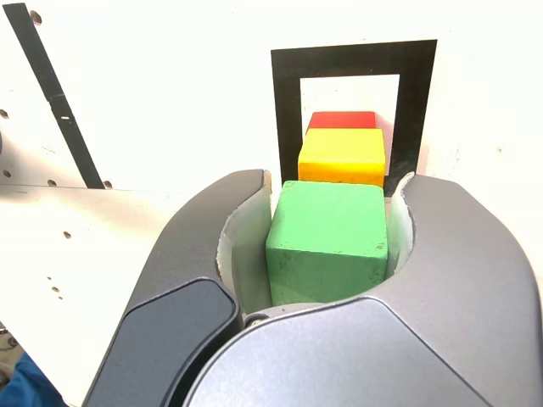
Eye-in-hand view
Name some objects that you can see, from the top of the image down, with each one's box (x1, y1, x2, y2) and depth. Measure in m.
- red block: [308, 112, 377, 130], 0.211 m
- yellow block: [298, 128, 385, 187], 0.158 m

